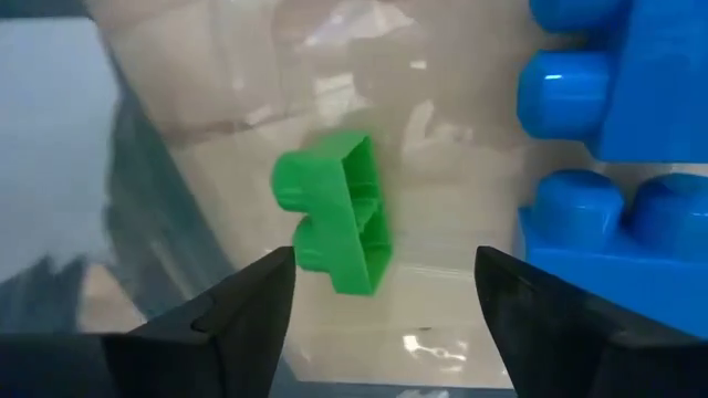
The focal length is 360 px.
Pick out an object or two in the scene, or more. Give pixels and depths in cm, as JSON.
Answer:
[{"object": "green block", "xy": [336, 216], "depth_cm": 12.9}]

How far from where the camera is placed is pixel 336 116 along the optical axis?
0.15m

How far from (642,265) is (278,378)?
0.24m

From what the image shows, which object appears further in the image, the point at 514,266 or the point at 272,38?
the point at 272,38

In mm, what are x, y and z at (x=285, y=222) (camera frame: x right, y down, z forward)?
(-38, 11, 194)

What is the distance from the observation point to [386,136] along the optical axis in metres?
0.15

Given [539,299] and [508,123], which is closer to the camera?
[539,299]

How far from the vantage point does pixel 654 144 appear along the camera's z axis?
0.316 ft

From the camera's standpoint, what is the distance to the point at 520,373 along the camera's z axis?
8.3 cm

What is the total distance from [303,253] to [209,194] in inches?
3.32

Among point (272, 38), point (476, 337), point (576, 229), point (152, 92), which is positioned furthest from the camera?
point (476, 337)

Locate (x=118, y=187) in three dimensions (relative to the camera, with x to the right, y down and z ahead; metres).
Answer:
(-0.142, -0.009, 0.213)

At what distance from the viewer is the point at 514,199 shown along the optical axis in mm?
153

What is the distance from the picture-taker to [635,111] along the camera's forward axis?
94mm

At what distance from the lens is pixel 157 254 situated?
0.768 ft

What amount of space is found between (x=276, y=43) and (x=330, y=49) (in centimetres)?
2.3

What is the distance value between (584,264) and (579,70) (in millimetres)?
66

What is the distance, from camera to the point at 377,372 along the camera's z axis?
0.24 metres
